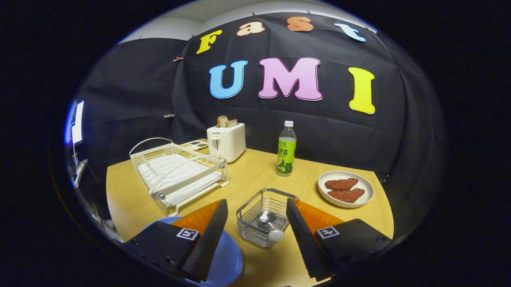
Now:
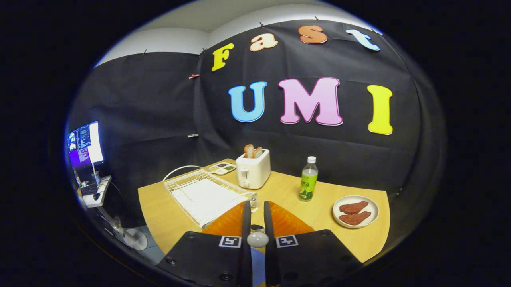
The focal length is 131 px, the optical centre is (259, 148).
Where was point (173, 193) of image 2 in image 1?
[139, 168]
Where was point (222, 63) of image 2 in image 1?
[208, 47]
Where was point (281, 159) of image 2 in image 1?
[257, 136]
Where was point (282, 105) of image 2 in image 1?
[261, 81]
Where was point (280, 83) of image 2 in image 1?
[261, 62]
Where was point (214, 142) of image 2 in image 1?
[189, 122]
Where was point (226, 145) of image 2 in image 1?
[201, 125]
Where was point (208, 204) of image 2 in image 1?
[173, 177]
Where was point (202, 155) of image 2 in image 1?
[176, 136]
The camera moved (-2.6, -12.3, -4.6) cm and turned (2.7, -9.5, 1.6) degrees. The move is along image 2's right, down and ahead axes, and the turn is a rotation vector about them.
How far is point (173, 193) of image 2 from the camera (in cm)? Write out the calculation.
Match in image 1: (139, 168)
Lens distortion: too large to triangulate
Depth by eye ≈ 52.4 cm
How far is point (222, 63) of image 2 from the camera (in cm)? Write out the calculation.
Match in image 1: (208, 47)
Lens distortion: too large to triangulate
Depth by eye ≈ 87.2 cm
